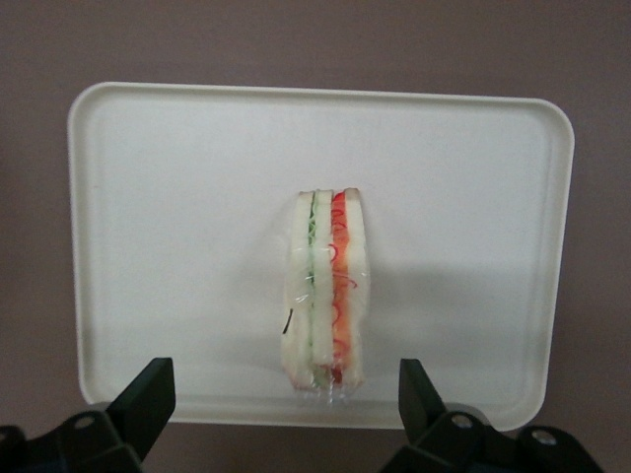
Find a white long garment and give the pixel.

This photo doesn't show any white long garment.

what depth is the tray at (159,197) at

0.295 metres.

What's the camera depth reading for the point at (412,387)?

0.126 metres.

